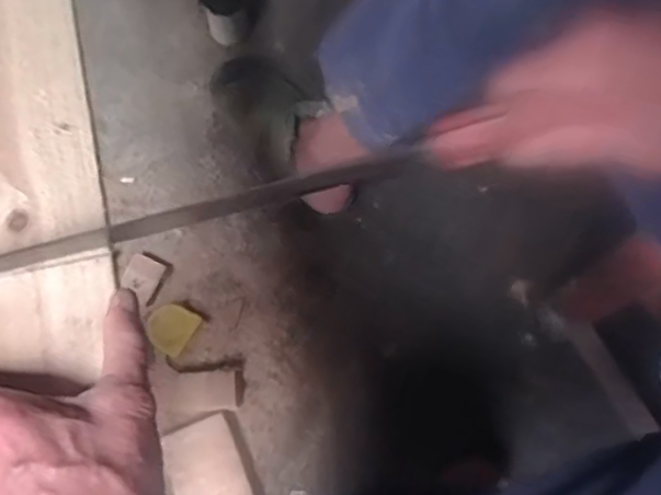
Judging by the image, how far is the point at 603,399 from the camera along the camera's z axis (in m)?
0.843

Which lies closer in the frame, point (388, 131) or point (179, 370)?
point (388, 131)

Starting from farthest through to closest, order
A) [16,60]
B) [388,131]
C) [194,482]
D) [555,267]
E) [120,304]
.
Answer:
[555,267] → [194,482] → [388,131] → [16,60] → [120,304]

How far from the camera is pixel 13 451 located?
31.3 centimetres

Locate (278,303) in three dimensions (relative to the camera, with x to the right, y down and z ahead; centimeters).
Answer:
(-6.5, 7.1, 88.7)

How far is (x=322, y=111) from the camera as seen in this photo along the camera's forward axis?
2.773 ft

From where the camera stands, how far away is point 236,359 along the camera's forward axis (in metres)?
0.853

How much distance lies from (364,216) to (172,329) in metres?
0.278

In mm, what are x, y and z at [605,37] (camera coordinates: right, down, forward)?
(114, -87, 303)

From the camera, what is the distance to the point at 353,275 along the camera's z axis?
90.5cm

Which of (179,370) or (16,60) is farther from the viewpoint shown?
(179,370)

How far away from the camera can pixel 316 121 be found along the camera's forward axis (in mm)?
835

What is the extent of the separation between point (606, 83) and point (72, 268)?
11.16 inches

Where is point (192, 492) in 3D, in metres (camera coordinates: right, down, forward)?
(-0.157, 0.278, 0.795)

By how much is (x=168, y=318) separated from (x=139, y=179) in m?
0.198

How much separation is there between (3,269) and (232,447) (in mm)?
483

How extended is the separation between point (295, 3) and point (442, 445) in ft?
2.152

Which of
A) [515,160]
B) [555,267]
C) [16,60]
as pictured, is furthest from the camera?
[555,267]

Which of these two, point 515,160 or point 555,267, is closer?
point 515,160

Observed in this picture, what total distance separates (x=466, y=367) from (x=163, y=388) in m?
0.367

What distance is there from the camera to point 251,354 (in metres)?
0.859

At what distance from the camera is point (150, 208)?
91.3 cm

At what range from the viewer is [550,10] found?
20.63 inches
